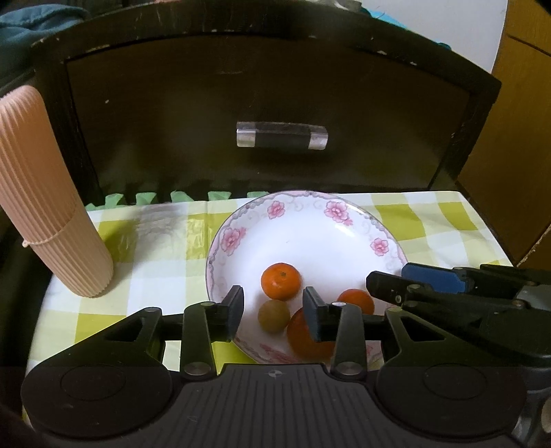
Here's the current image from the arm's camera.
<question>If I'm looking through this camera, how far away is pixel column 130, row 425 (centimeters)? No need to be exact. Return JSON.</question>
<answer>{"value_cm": 4}</answer>
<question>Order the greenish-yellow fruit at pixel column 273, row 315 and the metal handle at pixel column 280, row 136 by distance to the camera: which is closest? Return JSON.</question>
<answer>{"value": "greenish-yellow fruit"}</answer>
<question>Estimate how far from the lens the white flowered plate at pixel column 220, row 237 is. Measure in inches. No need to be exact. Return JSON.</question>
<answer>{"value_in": 9}</answer>
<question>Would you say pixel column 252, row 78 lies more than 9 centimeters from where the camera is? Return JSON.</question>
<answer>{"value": true}</answer>
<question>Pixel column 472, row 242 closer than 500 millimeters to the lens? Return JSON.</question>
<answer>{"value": true}</answer>
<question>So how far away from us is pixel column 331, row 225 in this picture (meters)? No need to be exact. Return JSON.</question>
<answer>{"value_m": 0.27}</answer>
